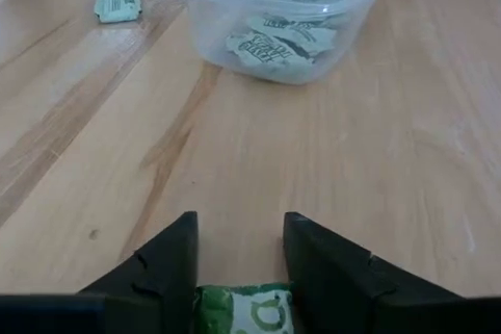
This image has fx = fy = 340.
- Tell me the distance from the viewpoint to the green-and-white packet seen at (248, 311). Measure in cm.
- 8.1 cm
